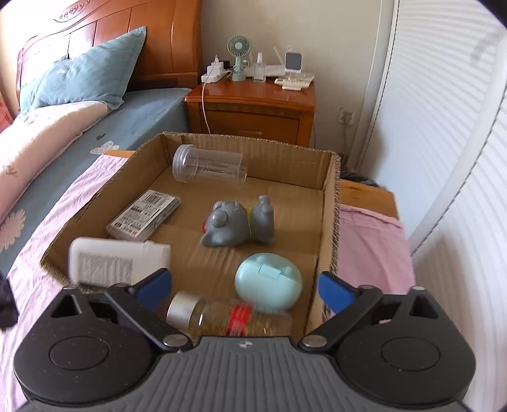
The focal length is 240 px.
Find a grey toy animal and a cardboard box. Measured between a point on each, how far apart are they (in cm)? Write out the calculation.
Grey toy animal: at (233, 225), depth ≈ 21.7 cm
Cardboard box: at (300, 179), depth ≈ 31.1 cm
Gap in the image plane ≈ 10.3 cm
Depth gap = 31.1 - 21.7 = 9.4 cm
Straight-line distance = √(gap in the image plane² + depth gap²) = √(10.3² + 9.4²) = 13.9 cm
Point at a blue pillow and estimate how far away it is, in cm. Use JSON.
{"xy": [99, 73], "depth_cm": 70.3}
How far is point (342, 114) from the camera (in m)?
1.07
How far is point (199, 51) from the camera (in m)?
0.84
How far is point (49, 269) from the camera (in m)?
0.16
